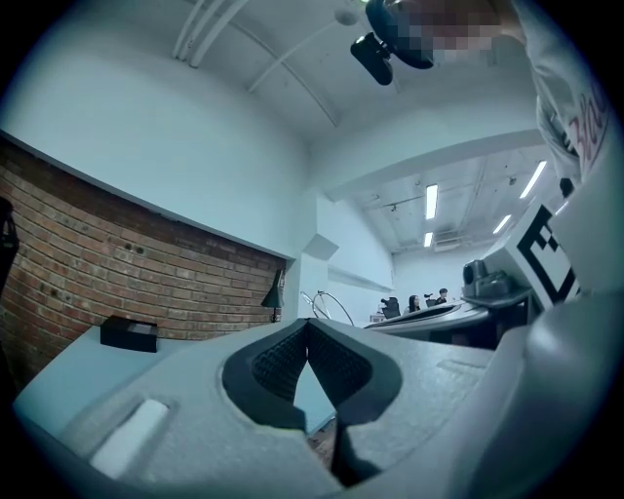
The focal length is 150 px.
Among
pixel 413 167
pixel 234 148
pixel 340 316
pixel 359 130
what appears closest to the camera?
pixel 234 148

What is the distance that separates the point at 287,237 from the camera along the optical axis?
4.070 ft

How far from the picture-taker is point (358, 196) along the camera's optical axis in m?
2.868

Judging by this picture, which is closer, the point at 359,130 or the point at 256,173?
the point at 256,173

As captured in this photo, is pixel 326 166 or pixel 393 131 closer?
pixel 393 131

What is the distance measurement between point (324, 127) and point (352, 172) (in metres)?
0.977

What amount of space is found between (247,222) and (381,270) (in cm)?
370.9

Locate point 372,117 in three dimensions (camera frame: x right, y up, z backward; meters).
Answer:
(0.726, 1.509, -1.283)

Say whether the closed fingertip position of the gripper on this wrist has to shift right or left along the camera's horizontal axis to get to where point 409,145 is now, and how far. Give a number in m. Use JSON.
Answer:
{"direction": "right", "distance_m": 0.840}

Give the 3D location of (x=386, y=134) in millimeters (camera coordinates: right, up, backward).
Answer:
(745, 1101, -1123)

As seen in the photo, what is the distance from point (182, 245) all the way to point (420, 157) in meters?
1.805

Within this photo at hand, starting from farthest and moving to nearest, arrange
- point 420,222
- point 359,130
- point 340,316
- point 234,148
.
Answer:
point 420,222
point 340,316
point 359,130
point 234,148

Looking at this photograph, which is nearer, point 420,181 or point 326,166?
point 326,166

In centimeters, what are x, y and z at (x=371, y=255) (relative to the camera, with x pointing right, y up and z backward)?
(140.9, -17.7, -318.4)

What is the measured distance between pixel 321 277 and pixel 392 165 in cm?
119.7

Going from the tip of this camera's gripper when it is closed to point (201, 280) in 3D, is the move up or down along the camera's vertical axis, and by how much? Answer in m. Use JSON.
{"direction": "down", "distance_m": 0.143}

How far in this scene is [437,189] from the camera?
2.018 meters

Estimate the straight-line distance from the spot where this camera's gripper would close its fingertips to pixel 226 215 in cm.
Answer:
94.0

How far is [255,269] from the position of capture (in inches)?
43.08

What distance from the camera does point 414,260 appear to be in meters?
4.929

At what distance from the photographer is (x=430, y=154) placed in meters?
0.856

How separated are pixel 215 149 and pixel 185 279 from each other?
878mm

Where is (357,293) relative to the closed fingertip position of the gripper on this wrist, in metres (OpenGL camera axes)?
(0.880, -0.806, -2.500)

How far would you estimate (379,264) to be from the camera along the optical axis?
361.6 cm

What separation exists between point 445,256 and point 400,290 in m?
2.136

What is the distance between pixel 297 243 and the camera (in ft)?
4.273

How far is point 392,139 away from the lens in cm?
107.0
